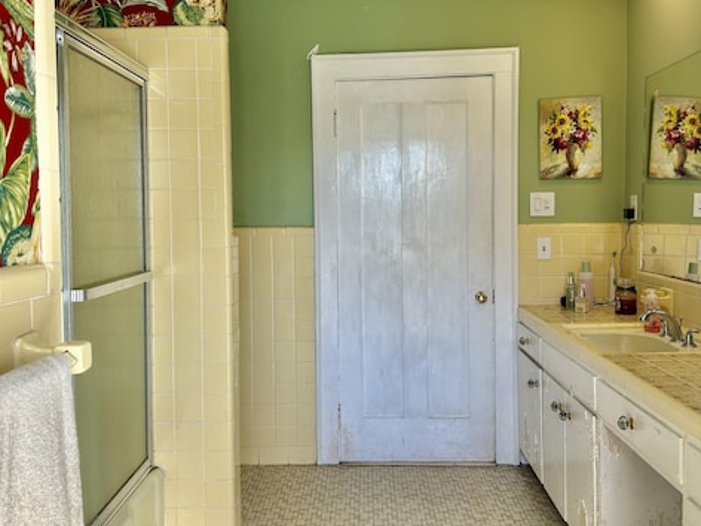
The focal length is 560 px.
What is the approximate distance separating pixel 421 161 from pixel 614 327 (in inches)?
46.9

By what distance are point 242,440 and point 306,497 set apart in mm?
531

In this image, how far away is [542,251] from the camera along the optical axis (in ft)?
9.60

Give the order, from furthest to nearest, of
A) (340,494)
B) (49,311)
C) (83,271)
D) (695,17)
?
1. (340,494)
2. (695,17)
3. (83,271)
4. (49,311)

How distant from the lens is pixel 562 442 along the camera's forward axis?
226 cm

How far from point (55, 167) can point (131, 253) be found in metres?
0.96

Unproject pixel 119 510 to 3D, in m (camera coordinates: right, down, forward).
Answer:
(-0.75, 0.80, 1.84)

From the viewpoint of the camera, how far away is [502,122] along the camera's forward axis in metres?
2.84

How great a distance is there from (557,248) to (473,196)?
52 cm

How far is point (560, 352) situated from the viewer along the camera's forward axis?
2.27m

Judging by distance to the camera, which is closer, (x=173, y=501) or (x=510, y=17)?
(x=173, y=501)

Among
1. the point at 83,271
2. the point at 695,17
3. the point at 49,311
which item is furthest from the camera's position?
the point at 695,17

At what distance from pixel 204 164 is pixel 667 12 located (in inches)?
82.5

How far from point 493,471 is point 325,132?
192cm

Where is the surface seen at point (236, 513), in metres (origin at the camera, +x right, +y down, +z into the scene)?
(-0.45, 0.99, 2.26)

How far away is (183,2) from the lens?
208 centimetres

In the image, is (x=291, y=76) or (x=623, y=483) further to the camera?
(x=291, y=76)

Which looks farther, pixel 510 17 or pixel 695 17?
pixel 510 17

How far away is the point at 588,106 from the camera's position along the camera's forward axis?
285 cm

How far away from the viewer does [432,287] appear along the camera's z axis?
2.94 m

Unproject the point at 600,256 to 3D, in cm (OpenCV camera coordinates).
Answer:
(129, -4, 293)

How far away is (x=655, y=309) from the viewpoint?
2350mm

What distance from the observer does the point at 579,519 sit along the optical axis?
206cm
